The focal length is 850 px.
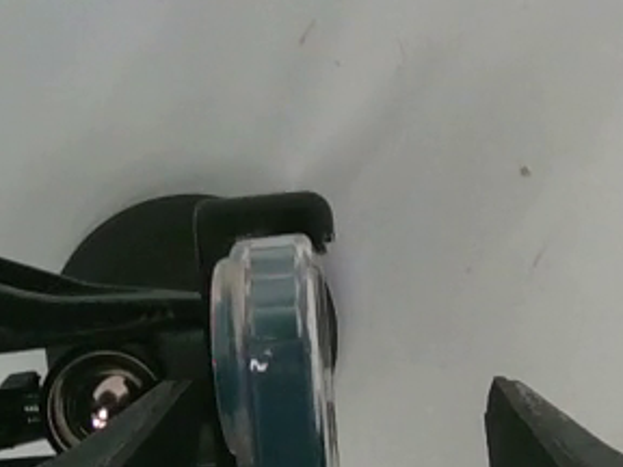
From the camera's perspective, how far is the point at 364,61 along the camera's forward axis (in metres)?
0.34

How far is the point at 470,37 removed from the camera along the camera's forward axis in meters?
0.35

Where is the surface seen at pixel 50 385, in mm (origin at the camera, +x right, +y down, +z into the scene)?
(-54, 31, 175)

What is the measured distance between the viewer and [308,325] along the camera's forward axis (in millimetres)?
110

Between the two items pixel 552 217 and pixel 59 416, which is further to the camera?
pixel 552 217

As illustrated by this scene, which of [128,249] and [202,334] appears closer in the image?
[202,334]

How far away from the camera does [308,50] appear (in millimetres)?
345

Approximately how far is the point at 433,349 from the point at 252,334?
0.24 meters

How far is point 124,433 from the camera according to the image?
0.12m

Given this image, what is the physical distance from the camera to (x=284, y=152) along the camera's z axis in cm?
34.2

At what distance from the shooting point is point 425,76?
1.133 feet

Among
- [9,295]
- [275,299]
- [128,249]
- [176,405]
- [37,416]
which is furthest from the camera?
[128,249]

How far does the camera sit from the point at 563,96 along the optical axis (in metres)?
0.35

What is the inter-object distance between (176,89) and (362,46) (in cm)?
7.6

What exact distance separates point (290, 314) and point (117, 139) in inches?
9.73

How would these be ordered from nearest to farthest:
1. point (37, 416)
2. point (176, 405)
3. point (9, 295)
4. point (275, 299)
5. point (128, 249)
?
1. point (275, 299)
2. point (176, 405)
3. point (9, 295)
4. point (37, 416)
5. point (128, 249)

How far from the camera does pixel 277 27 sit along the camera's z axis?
346 millimetres

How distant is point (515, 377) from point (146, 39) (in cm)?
19.9

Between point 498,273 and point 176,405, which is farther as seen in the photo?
point 498,273

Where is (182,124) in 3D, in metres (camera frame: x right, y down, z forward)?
(-0.051, -0.043, 0.342)

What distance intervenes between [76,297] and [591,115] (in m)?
0.25

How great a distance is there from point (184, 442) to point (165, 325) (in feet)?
0.14

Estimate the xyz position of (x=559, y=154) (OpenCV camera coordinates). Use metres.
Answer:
(0.100, -0.032, 0.344)
